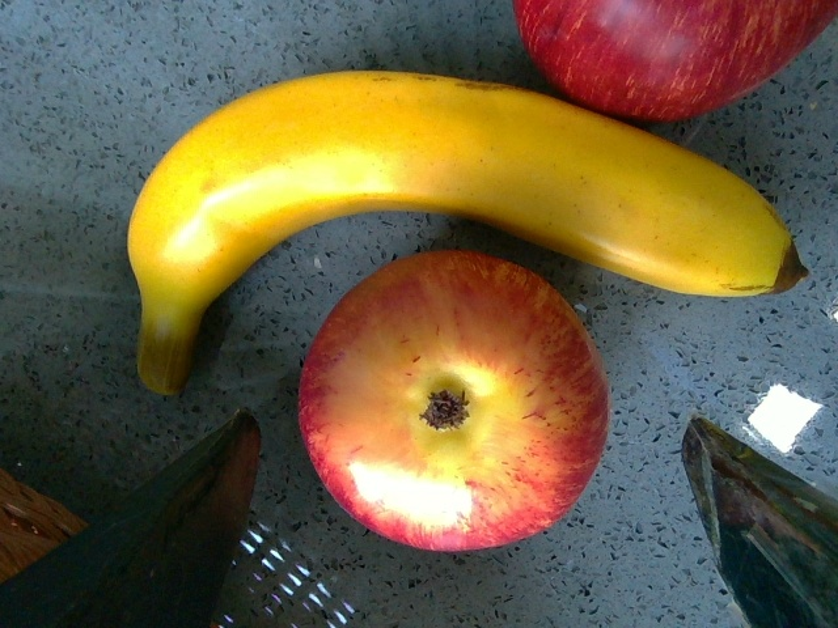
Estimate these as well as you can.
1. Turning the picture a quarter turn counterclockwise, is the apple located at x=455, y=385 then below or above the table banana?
Above.
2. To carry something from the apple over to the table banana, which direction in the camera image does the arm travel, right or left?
Left.
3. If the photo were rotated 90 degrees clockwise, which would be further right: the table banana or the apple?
The table banana.
